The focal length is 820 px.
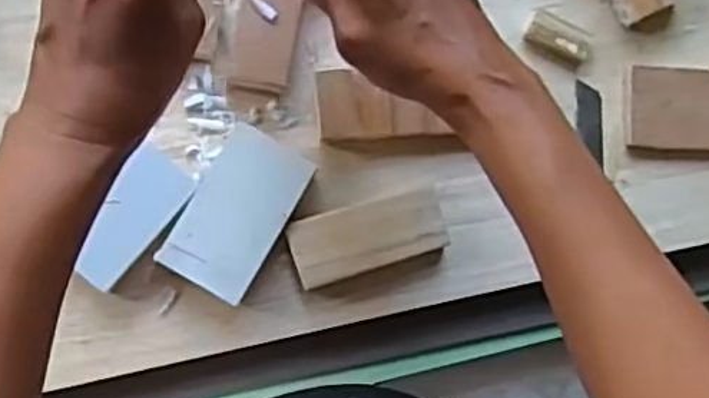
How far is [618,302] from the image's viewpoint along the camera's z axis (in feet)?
1.080

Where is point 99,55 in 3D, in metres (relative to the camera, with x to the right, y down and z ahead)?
(-0.092, -0.052, 0.301)

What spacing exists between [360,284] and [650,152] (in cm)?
20.1

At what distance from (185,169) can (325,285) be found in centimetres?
10.4

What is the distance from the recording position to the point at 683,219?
0.512m

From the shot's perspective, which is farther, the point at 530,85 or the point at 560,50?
the point at 560,50

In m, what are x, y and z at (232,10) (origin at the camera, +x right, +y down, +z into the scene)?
(-0.070, -0.109, 0.481)

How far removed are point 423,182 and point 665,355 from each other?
0.198 metres

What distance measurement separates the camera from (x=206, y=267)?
45.3cm

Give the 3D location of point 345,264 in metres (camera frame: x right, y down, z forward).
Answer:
(-0.005, 0.038, 0.469)

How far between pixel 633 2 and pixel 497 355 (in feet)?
0.792

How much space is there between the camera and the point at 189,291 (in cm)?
47.0

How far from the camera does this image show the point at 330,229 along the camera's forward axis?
18.41 inches

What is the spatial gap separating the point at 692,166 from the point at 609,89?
2.86 inches

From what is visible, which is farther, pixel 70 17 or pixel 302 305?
pixel 302 305

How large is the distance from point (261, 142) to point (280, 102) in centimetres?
3.4

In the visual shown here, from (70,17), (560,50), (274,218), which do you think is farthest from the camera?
(560,50)

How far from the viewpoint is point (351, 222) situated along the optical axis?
470mm

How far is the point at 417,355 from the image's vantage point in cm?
53.5

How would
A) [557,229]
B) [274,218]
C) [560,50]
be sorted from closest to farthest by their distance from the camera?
[557,229] → [274,218] → [560,50]

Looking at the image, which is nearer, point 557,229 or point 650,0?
point 557,229

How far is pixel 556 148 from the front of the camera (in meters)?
0.343

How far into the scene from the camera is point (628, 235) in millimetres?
336
